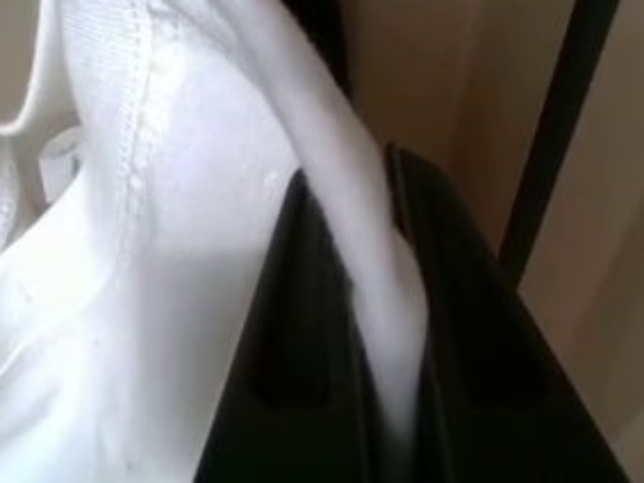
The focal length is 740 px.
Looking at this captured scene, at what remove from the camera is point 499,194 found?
83.8 centimetres

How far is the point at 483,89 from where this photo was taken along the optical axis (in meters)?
0.753

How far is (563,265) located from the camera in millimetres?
871

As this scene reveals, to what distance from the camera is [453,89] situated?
0.773 m

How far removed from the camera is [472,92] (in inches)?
30.07

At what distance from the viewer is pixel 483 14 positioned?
2.281ft

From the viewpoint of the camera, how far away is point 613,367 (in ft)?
3.133

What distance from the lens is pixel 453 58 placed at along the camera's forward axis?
74.6cm
